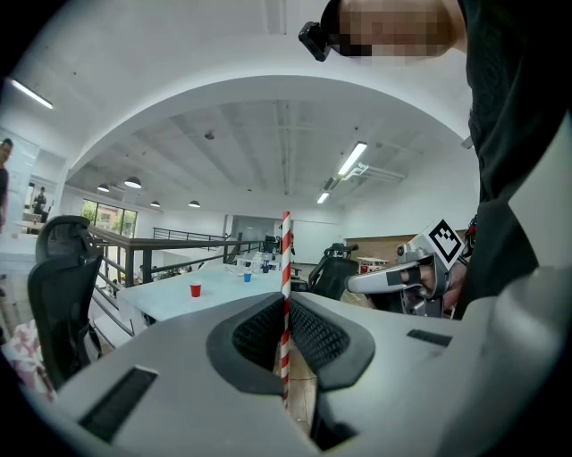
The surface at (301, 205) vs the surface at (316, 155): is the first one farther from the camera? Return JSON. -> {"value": true}
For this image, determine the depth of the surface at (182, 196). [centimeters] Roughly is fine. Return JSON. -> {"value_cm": 567}
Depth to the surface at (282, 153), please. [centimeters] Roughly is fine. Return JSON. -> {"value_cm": 339}
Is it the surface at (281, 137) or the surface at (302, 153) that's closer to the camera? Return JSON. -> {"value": "surface at (281, 137)"}
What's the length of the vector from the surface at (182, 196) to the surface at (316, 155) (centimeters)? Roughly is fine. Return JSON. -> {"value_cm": 638}
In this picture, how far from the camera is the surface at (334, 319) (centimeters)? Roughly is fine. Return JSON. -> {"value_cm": 7}
